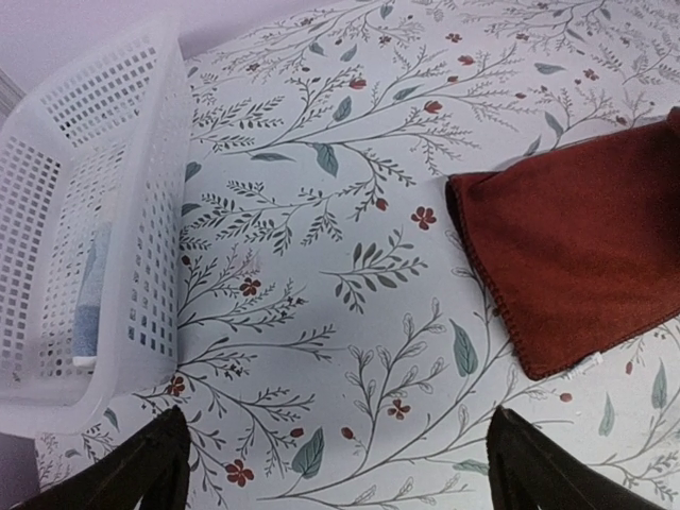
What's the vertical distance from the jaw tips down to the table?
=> about 11.2 cm
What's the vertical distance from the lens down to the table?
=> about 21.6 cm
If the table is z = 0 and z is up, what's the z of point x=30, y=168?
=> about 5.4 cm
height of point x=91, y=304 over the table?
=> about 6.6 cm
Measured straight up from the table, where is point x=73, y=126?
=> about 4.3 cm
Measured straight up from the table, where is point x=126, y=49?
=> about 8.8 cm
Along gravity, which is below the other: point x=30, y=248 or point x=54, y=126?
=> point x=30, y=248
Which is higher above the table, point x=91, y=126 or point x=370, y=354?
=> point x=91, y=126
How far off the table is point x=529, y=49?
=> about 0.0 cm
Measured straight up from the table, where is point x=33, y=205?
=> about 3.6 cm
